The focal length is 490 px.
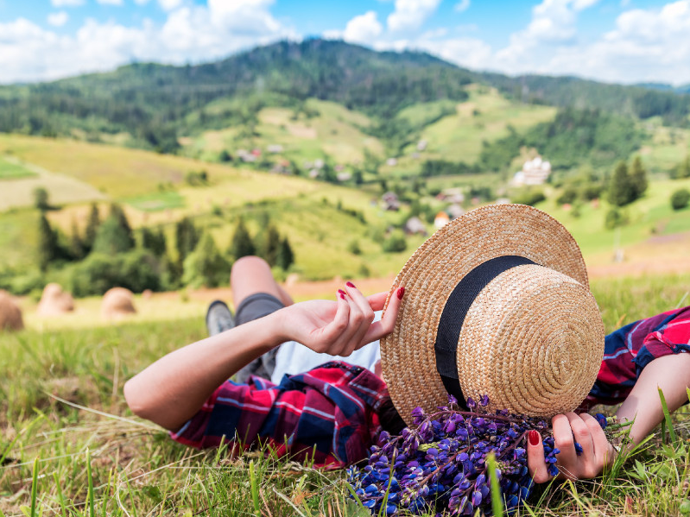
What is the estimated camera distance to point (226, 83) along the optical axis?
59115 millimetres

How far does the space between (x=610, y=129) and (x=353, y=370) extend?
1971 inches

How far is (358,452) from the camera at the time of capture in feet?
6.08

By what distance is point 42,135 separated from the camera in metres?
49.8

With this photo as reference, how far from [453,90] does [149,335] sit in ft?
173

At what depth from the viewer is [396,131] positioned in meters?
48.8

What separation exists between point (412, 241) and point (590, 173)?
50.6ft

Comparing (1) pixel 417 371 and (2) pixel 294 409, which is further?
(2) pixel 294 409

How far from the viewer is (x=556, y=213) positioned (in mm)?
31641

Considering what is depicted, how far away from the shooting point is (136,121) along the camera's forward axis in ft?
175

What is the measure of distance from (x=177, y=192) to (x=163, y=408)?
45397 millimetres

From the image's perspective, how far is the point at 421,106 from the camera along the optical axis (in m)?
51.1

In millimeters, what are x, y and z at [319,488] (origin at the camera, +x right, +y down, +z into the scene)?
(-87, 798, 1688)

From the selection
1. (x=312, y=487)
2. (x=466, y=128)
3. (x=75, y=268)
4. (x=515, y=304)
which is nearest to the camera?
(x=515, y=304)

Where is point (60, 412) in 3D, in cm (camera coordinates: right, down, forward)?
(-168, 91, 287)

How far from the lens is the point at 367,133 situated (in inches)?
1929

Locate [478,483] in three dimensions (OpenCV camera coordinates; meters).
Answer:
(0.36, 0.61, 1.31)

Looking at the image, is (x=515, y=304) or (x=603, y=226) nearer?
(x=515, y=304)

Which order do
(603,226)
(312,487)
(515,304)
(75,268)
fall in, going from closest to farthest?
1. (515,304)
2. (312,487)
3. (603,226)
4. (75,268)

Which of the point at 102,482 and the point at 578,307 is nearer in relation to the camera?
the point at 578,307

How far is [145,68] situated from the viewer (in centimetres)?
6509

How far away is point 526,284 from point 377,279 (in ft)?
105

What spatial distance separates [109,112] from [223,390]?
60.4m
